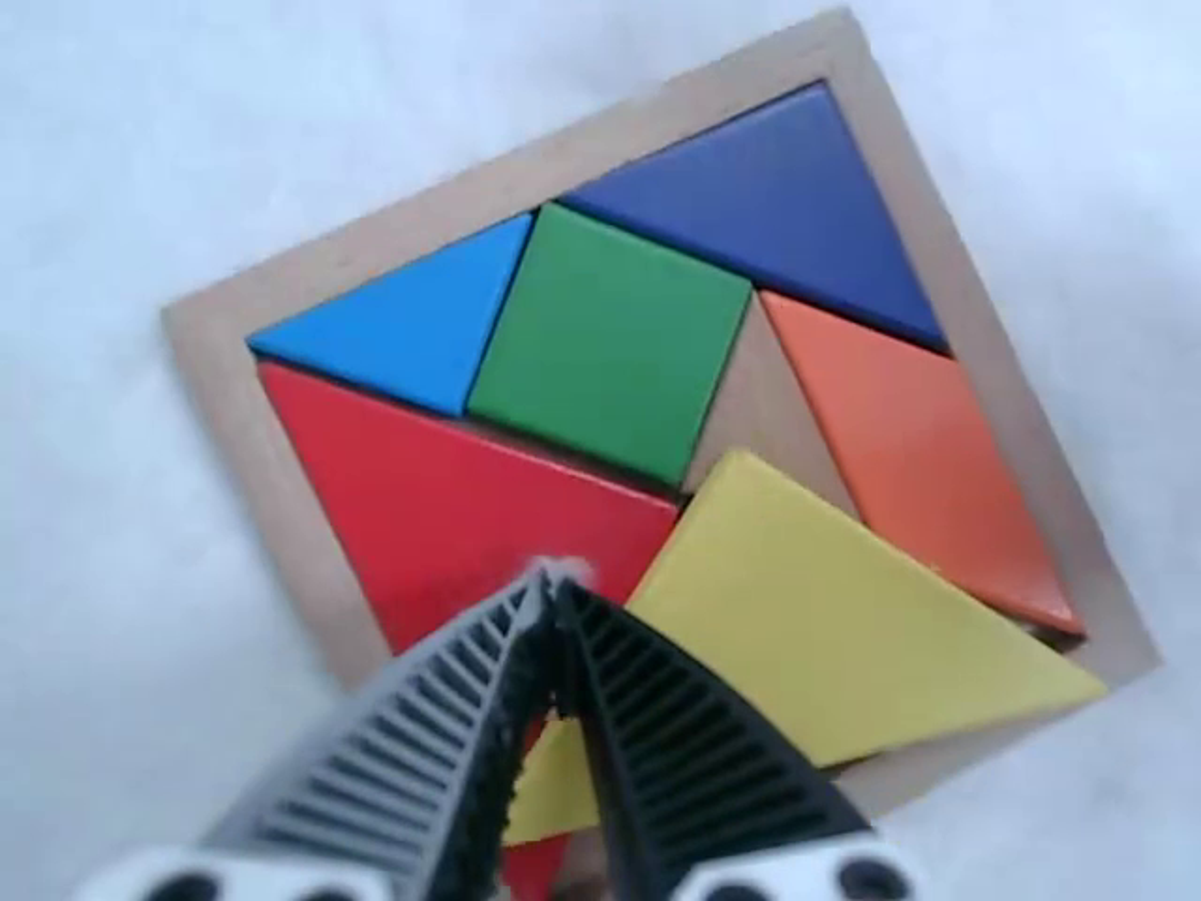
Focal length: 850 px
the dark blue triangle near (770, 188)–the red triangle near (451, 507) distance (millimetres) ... 71
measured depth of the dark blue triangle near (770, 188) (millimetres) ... 135
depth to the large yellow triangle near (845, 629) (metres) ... 0.125
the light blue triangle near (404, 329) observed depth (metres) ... 0.129
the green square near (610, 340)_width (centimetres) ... 3.5
